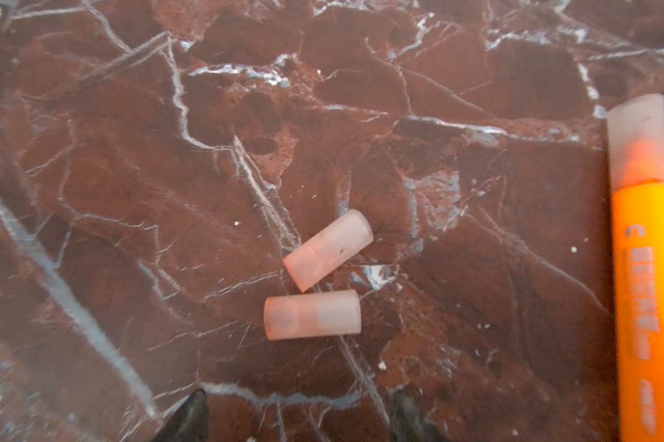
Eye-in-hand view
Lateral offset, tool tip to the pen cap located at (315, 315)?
Right: 0.4 inches.

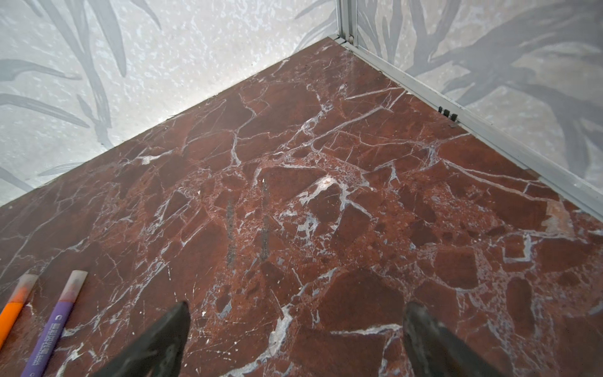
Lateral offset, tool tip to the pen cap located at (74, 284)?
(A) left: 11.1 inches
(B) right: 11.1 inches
A

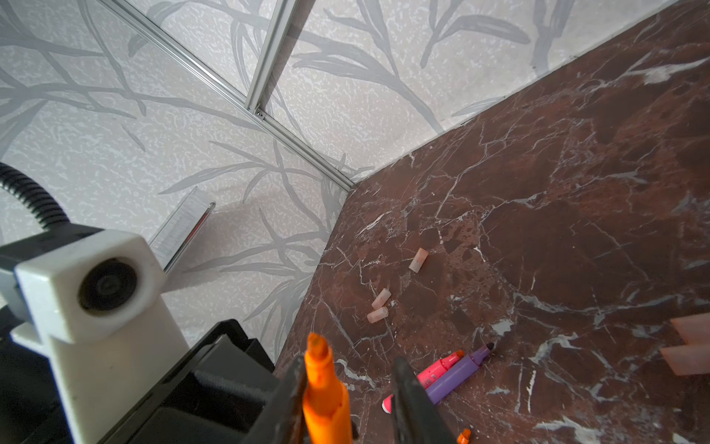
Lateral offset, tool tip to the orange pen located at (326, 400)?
Left: 0.2 inches.

